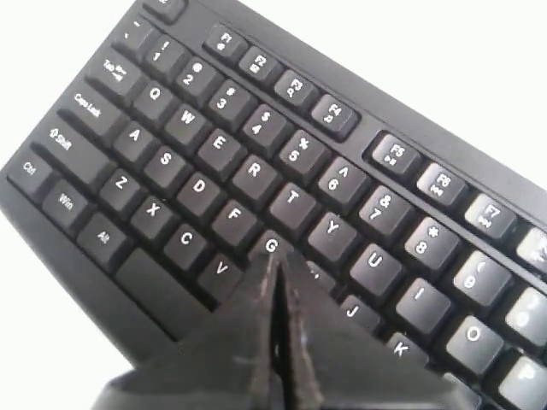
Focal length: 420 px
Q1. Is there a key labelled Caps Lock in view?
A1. Yes, it is visible.

Q2. Which is nearer in depth, pixel (x=467, y=136) or pixel (x=77, y=48)? Reply in plain English.
A2. The nearer to the camera, of pixel (x=467, y=136) and pixel (x=77, y=48), is pixel (x=467, y=136).

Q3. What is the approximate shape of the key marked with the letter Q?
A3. Square with rounded corners

Q4. Tell me which of the keyboard at (x=214, y=145) and pixel (x=523, y=377) sits nearer to the lens. Reply in plain English.
A4. Between the keyboard at (x=214, y=145) and pixel (x=523, y=377), the one that comes first in depth is pixel (x=523, y=377).

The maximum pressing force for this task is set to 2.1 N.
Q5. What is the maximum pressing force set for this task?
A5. 2.1 N

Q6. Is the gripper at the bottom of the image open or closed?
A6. The gripper appears to be closed.

Q7. Please estimate how far the keyboard at (x=214, y=145) lies from pixel (x=387, y=39). Reply in plain English.
A7. The keyboard at (x=214, y=145) and pixel (x=387, y=39) are 92 mm apart.

